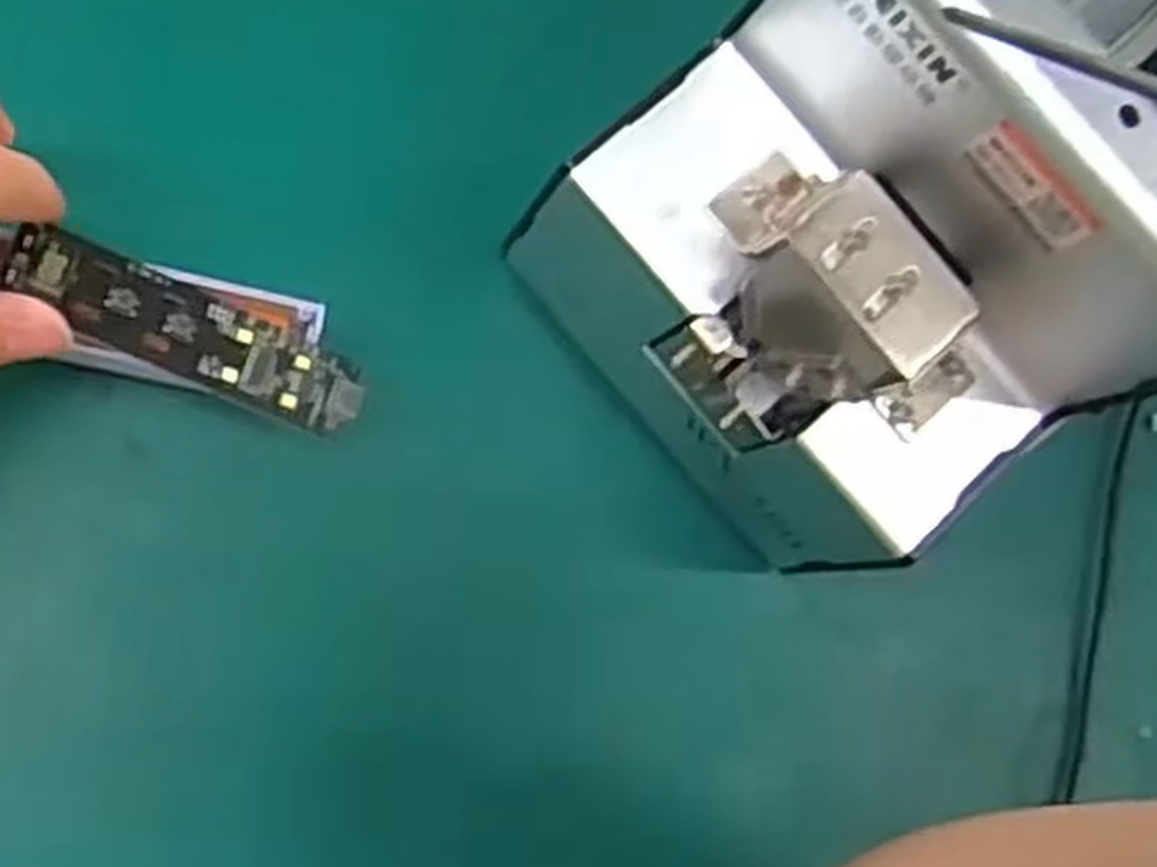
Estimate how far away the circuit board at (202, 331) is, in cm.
32.5
